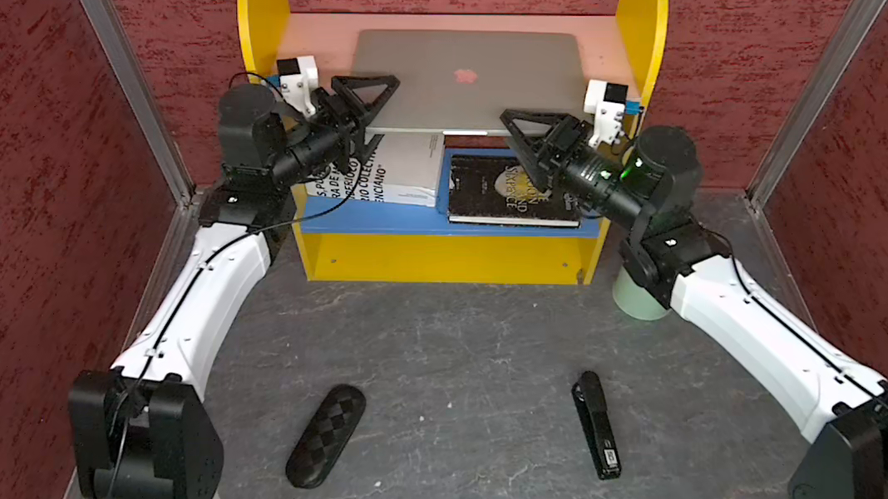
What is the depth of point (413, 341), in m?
1.015
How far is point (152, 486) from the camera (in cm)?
47.2
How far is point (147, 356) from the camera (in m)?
0.479
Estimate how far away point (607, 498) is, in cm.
85.4
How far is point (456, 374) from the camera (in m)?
0.979
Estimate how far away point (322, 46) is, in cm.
84.5
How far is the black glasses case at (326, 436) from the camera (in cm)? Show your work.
Physical size ≈ 16.5 cm
Endpoints: (296, 487), (356, 385)
Apparent size = √((356 − 296)² + (487 − 385)²) = 118 px
Focal length ≈ 600 px
Distance = focal length × physical size ÷ apparent size = 600 × 16.5 ÷ 118 = 83.9 cm
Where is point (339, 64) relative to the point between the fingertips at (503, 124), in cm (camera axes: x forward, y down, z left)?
9.7, -10.1, 21.2
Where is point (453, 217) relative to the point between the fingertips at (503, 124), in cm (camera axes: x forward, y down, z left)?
25.9, 9.9, 5.6
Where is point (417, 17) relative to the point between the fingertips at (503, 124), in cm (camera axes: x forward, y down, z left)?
24.5, -22.1, 11.3
